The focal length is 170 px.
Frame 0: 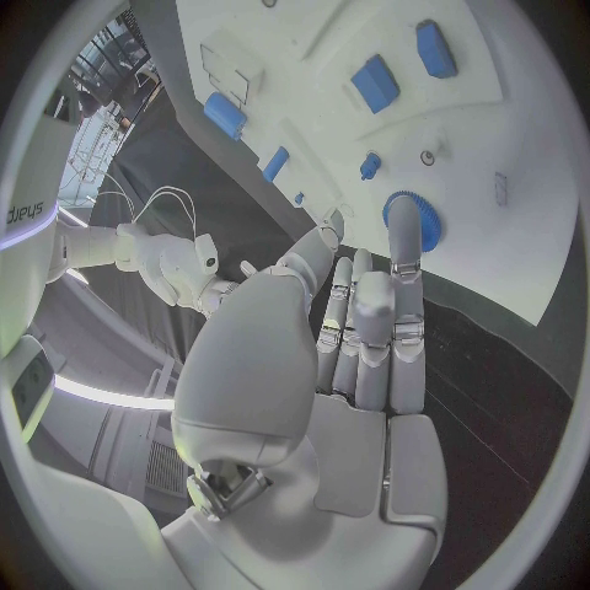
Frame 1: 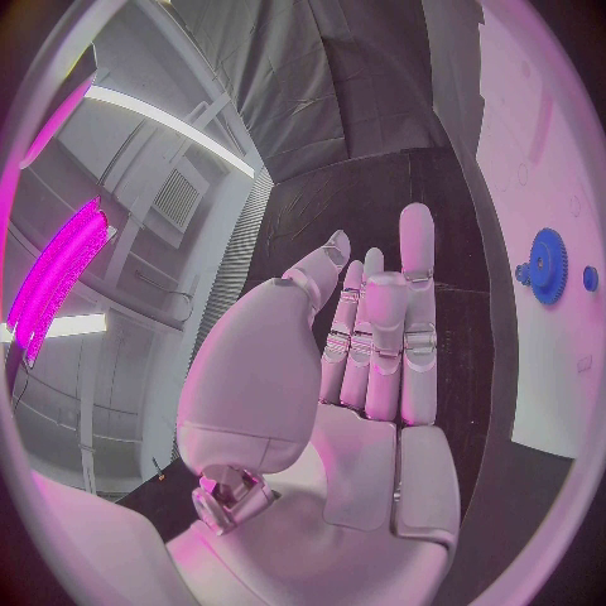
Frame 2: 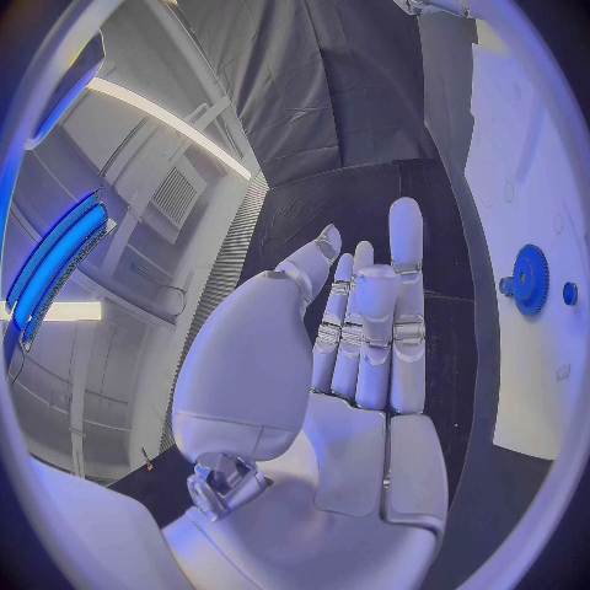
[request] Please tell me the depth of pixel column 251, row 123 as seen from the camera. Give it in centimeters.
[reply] 91.4 centimetres.
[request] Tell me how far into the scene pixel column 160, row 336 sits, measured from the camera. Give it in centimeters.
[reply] 127.5 centimetres.
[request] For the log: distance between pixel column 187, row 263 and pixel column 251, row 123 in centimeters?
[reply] 123.2 centimetres.
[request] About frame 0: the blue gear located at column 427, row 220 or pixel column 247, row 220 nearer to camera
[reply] The blue gear located at column 427, row 220.
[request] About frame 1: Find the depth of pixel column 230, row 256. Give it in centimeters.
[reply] 124.2 centimetres.
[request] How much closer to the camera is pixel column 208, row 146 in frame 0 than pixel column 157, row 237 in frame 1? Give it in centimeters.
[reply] 79.7 centimetres.
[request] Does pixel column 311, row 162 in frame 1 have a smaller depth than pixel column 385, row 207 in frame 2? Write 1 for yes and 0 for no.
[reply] 0
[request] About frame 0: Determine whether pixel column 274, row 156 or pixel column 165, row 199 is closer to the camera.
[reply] Pixel column 274, row 156.
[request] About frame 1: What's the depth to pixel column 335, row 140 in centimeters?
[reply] 90.3 centimetres.
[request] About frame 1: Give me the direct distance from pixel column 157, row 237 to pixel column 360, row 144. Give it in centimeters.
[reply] 187.6 centimetres.
